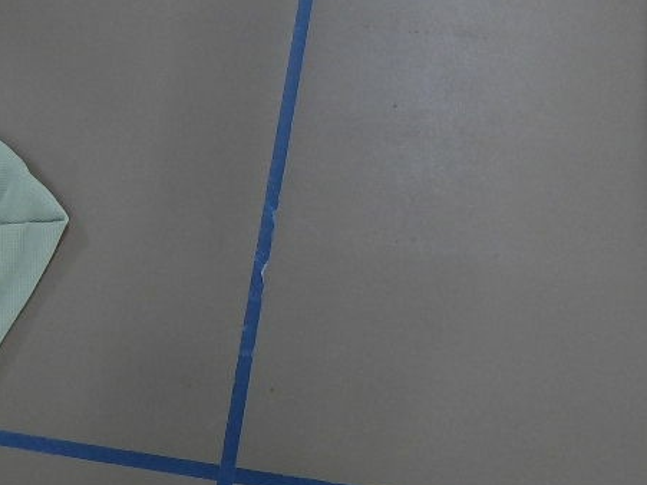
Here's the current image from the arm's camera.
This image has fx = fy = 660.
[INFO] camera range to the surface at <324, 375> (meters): 0.43
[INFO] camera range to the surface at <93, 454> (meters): 0.42
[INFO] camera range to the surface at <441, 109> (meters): 0.47
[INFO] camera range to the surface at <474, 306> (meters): 0.44
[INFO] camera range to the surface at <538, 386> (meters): 0.43
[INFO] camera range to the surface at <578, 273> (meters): 0.45
